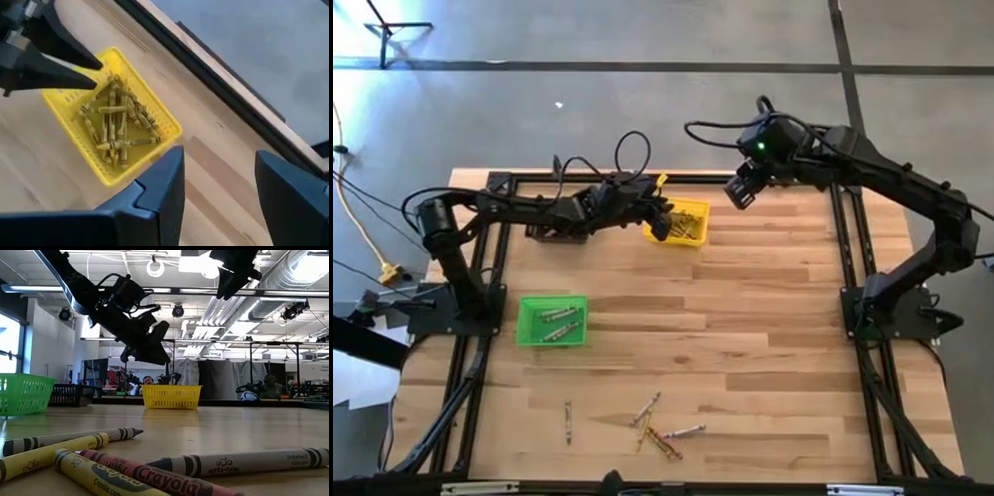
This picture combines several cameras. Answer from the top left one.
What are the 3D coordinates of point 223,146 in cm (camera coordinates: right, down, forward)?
(8.8, 3.5, 41.2)

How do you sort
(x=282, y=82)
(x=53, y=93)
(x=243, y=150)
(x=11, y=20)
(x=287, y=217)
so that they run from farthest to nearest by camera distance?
(x=282, y=82)
(x=243, y=150)
(x=53, y=93)
(x=11, y=20)
(x=287, y=217)

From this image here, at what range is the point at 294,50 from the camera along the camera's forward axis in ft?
4.80

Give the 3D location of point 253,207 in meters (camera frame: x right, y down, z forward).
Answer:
(0.125, 0.119, 0.388)

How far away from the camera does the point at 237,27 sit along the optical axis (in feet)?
4.90

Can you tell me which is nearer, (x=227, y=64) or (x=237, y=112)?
(x=237, y=112)

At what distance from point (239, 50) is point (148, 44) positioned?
1.12 meters

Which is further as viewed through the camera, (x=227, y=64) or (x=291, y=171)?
(x=227, y=64)

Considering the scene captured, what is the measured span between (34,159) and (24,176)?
2.5cm

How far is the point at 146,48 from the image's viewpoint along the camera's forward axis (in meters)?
0.45

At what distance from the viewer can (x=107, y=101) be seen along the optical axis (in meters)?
0.42

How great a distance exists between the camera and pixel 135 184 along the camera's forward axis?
75 mm

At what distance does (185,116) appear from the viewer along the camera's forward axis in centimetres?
42.3

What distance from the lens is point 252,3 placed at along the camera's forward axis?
5.066 feet

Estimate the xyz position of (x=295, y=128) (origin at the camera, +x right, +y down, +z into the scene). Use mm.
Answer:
(657, 29, 1341)

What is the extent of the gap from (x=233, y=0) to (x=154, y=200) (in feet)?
5.55

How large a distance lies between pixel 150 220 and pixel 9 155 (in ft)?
1.31

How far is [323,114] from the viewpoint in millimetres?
1368

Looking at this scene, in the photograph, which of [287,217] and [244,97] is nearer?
[287,217]

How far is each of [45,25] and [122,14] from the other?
0.715 ft

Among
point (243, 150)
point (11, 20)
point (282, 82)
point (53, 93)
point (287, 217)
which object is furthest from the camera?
point (282, 82)

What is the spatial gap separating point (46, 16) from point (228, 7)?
1.45 metres

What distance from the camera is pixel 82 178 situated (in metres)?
0.40
